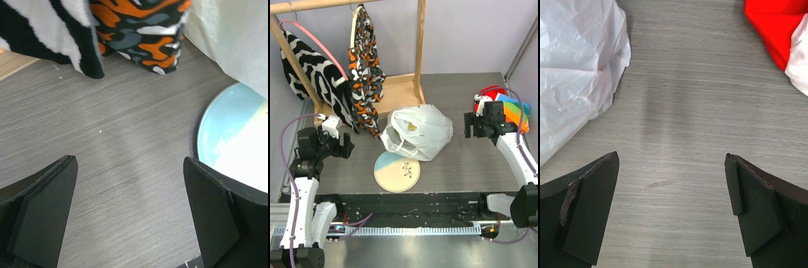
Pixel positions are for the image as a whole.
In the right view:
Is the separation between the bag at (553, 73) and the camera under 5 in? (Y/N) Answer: N.
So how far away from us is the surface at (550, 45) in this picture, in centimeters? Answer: 18.6 cm.
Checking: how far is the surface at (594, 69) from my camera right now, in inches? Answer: It's 7.9 in away.
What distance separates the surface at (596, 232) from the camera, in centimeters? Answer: The camera is 11.2 cm from the surface at (596, 232).
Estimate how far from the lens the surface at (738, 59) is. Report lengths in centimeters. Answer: I'd say 25.9 cm.
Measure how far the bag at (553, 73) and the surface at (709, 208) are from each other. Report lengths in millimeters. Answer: Roughly 239 mm in a straight line.
